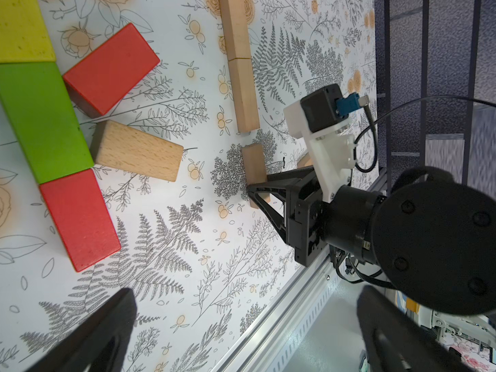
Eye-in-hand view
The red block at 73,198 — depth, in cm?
14.1 centimeters
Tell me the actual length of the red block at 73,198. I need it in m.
0.056 meters
